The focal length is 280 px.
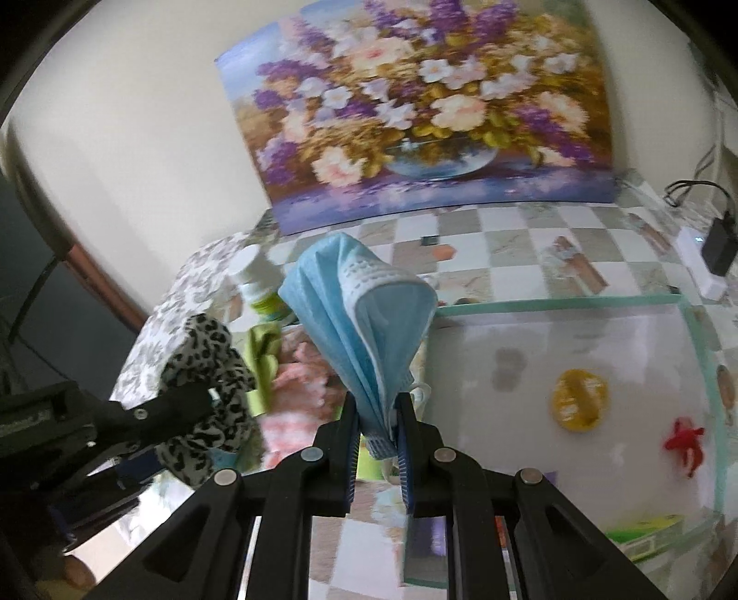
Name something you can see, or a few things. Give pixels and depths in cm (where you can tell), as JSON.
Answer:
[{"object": "clear tray", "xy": [577, 346]}, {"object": "charger", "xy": [720, 240]}, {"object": "light blue face mask", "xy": [360, 314], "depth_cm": 8.3}]

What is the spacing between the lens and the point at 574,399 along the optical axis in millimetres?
173

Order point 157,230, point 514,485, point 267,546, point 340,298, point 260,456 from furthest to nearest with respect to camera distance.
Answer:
point 157,230 > point 260,456 > point 340,298 > point 514,485 > point 267,546

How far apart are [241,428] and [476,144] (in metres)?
0.419

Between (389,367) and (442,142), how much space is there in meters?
0.373

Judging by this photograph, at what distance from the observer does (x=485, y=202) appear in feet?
1.237

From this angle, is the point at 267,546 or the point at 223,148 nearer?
the point at 267,546

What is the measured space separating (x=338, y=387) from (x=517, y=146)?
393 mm

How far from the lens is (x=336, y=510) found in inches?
2.55

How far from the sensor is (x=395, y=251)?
0.368m

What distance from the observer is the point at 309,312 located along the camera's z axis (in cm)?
9.7

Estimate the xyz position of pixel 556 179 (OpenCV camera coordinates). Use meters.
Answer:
(0.270, -0.215, 0.313)

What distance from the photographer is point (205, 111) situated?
0.378m

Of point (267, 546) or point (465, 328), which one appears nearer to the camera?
point (267, 546)

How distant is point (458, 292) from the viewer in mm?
295

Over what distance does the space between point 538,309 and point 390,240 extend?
0.748 ft

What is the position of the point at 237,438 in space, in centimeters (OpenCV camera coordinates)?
(-6.3, 5.3, 11.4)

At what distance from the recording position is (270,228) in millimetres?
533
